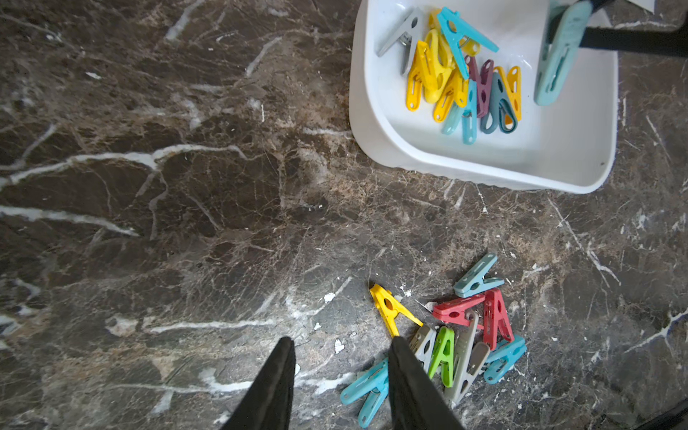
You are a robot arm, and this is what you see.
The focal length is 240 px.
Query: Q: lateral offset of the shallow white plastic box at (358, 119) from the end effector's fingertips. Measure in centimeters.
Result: right by 1.3 cm
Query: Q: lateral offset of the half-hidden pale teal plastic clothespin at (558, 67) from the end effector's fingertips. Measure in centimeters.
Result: right by 15.0 cm
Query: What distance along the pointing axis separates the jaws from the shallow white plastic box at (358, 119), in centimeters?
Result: about 11.8 cm
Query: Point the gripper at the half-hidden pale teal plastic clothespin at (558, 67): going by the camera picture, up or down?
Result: up
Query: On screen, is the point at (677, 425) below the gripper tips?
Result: yes
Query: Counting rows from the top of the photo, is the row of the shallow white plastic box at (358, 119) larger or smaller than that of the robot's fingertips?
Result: smaller
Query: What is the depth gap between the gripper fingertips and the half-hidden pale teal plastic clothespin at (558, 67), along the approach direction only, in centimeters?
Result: about 12.7 cm
